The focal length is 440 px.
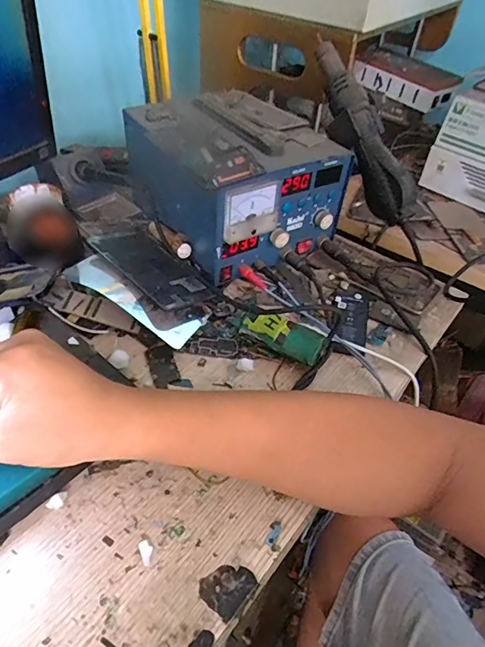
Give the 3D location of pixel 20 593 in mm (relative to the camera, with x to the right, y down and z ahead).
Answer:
(-149, 182, 296)

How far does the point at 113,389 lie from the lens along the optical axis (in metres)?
0.301

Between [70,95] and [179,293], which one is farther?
[70,95]

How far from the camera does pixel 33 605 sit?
0.957 feet

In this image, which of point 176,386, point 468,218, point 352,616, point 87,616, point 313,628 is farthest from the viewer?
point 468,218

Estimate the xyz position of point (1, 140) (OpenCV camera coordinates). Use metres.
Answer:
(-0.286, -0.218, 0.524)

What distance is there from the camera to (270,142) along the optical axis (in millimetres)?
476

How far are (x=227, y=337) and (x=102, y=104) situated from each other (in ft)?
1.806

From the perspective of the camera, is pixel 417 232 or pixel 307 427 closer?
pixel 307 427

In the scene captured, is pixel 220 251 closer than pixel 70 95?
Yes

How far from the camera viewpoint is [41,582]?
301mm

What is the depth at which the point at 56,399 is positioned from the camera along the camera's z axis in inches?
10.71

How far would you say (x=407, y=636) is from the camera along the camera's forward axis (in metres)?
0.480

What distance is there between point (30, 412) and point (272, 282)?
31.0cm

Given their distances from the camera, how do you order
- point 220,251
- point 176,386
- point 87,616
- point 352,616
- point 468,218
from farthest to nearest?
point 468,218 > point 352,616 > point 220,251 > point 176,386 > point 87,616

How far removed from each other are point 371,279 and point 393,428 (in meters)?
0.254

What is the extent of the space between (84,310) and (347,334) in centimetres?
27.8

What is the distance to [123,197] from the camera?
0.635 metres

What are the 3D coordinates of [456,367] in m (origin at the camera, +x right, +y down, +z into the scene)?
(0.434, 0.090, 0.893)

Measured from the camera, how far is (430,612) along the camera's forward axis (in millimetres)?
491

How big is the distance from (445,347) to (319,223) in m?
0.524

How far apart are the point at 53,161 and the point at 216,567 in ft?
1.709

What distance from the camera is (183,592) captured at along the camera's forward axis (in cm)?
30.1
